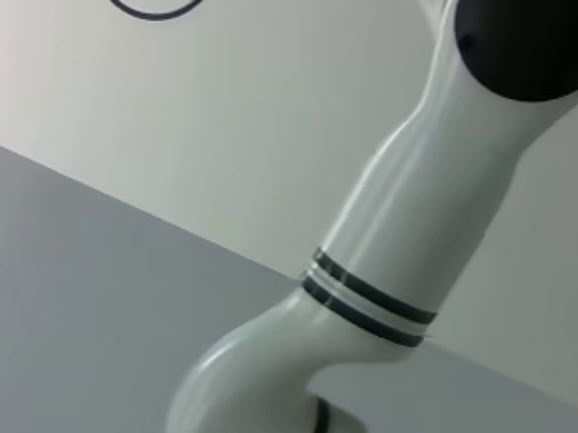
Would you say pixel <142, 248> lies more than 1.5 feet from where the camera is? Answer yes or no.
yes

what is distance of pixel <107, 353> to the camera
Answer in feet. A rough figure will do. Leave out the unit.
3

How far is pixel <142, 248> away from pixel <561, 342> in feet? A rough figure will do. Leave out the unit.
3

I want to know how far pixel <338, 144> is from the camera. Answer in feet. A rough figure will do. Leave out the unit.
6

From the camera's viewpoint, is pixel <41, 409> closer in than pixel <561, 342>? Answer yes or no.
yes

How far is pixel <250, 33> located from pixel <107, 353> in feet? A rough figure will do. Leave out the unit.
3

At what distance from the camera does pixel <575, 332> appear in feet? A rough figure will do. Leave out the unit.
5

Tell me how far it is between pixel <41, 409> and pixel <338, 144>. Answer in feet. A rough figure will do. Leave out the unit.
3

